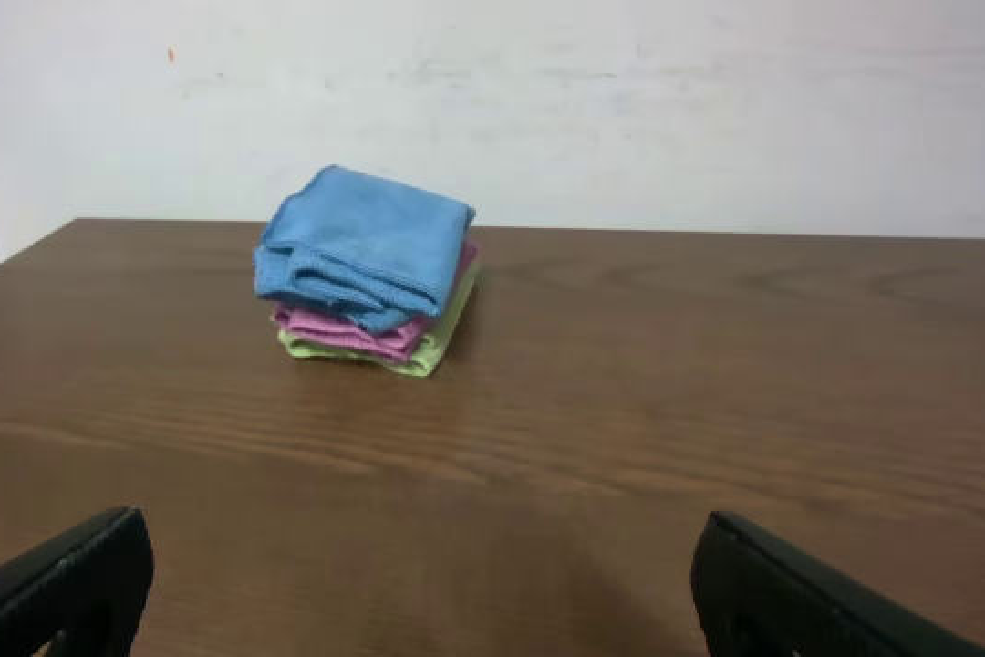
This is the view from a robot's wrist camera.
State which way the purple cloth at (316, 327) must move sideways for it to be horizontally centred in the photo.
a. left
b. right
b

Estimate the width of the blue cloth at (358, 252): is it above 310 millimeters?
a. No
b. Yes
a

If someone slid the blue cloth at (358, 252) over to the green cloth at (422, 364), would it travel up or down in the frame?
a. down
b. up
a

